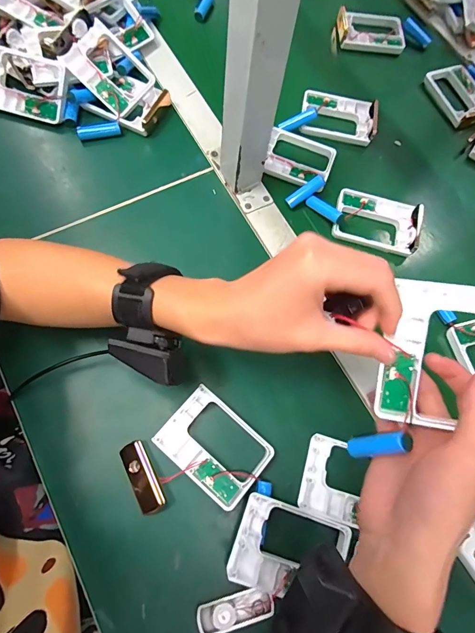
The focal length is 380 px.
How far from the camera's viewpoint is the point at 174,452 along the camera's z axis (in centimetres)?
34.3

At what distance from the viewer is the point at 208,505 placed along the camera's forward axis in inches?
13.52

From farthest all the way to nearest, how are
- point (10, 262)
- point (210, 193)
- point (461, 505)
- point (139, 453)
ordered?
point (210, 193), point (139, 453), point (10, 262), point (461, 505)

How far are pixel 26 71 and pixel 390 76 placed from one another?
0.528m

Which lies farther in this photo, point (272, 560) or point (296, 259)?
point (272, 560)

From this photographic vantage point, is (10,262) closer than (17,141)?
Yes

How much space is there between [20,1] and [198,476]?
1.989ft

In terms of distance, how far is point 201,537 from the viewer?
0.334 metres

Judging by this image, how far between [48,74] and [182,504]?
0.508 metres

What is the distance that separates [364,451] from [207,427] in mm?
151

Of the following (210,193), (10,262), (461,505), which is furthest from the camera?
(210,193)

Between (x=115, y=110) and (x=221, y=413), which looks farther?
(x=115, y=110)

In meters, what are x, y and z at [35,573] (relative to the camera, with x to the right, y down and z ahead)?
(-0.162, 0.206, 0.306)

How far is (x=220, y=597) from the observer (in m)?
0.317

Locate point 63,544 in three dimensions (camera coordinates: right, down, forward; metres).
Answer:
(-0.149, 0.195, 0.327)

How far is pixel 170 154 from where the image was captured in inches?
18.33

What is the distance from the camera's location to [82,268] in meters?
0.314

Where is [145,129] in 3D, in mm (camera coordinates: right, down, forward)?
(-114, -231, 465)

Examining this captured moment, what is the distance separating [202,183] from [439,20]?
521mm

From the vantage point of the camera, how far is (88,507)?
336mm

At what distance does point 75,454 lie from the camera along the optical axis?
0.350 metres

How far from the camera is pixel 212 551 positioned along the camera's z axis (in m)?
0.330

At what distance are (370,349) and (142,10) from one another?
56.8cm
